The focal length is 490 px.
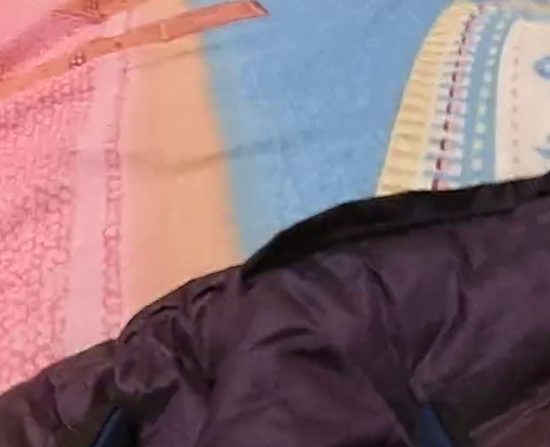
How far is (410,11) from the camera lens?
295mm

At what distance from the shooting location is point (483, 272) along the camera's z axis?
0.13 meters

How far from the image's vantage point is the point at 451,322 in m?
0.12

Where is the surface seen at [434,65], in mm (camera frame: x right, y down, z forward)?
(83, -85, 242)

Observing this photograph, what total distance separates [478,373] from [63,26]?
40.2 centimetres

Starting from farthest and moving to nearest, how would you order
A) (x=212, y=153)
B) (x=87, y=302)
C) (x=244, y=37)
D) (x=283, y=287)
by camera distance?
1. (x=244, y=37)
2. (x=212, y=153)
3. (x=87, y=302)
4. (x=283, y=287)

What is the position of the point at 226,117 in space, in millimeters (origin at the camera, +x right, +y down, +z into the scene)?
(-23, -50, 229)

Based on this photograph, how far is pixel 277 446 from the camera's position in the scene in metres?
0.10

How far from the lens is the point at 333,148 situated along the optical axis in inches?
7.94

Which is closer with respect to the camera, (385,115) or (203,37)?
(385,115)

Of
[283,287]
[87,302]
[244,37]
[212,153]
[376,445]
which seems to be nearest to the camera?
[376,445]

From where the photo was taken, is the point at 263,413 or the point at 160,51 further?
the point at 160,51

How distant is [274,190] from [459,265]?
0.264 ft

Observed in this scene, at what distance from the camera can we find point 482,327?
0.12 meters

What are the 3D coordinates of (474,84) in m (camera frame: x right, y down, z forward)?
(0.098, -0.071, 0.225)

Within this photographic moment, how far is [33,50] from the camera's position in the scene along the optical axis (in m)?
0.34

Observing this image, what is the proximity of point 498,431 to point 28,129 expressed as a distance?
10.48 inches

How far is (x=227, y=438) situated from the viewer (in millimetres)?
100

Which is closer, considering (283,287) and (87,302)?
(283,287)

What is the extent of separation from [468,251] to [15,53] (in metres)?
0.36

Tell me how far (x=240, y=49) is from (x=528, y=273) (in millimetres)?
211

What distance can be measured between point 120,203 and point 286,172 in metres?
0.07

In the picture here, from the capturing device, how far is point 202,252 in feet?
0.57
